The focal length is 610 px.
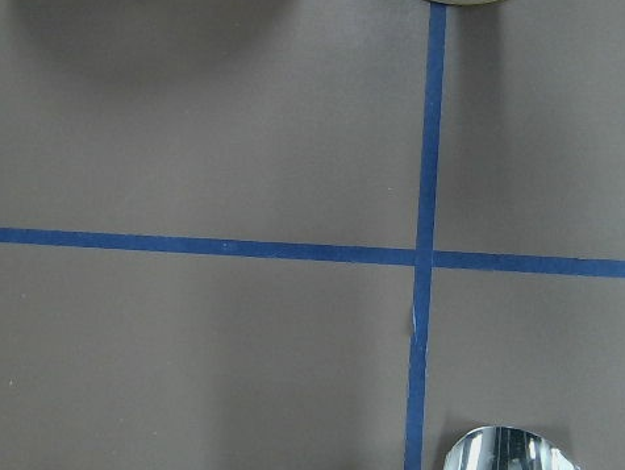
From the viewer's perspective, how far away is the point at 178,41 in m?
0.401

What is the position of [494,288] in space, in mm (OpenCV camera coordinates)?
(107, 32, 356)

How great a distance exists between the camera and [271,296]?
14.74 inches

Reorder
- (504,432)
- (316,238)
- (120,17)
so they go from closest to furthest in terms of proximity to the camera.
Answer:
(504,432) < (316,238) < (120,17)

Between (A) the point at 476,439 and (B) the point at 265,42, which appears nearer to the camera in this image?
(A) the point at 476,439

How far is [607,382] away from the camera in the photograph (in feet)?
1.120

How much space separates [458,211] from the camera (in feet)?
1.193

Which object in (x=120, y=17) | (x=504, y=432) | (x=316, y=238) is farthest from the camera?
(x=120, y=17)

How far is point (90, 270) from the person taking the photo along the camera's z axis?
15.48 inches

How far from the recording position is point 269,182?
1.254 feet

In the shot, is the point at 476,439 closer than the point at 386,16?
Yes

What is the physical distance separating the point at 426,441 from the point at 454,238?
120 millimetres

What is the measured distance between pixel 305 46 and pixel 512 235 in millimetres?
173

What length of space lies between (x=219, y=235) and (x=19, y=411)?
0.173 metres

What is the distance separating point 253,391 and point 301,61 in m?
0.208

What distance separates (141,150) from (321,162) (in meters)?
0.118

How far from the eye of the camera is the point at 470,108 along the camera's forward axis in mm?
369

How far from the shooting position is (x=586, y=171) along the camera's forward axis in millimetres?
356

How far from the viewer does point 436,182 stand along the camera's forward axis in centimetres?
36.7

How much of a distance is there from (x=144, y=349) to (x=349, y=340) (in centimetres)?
13.0

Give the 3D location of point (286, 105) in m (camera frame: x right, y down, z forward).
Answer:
(-0.017, -0.081, 0.386)

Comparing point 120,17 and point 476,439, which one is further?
point 120,17

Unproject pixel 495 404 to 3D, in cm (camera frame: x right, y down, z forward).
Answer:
(10.6, 9.8, 34.9)
